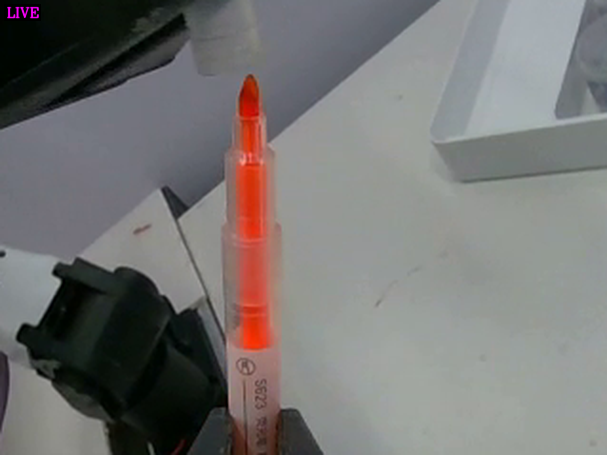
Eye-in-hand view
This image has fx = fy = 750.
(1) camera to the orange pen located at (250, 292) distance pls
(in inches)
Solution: 4.8 in.
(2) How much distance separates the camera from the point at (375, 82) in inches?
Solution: 27.5 in.
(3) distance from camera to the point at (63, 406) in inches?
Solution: 25.1 in.
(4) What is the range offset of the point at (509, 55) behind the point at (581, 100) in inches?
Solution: 3.3 in.
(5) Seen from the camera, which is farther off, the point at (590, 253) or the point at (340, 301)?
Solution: The point at (340, 301).
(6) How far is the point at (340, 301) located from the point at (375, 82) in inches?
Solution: 9.5 in.
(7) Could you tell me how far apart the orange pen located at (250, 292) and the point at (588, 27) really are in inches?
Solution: 17.4 in.
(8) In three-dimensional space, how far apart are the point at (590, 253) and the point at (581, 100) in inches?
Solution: 4.9 in.
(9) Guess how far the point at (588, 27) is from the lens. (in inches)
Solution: 19.6 in.
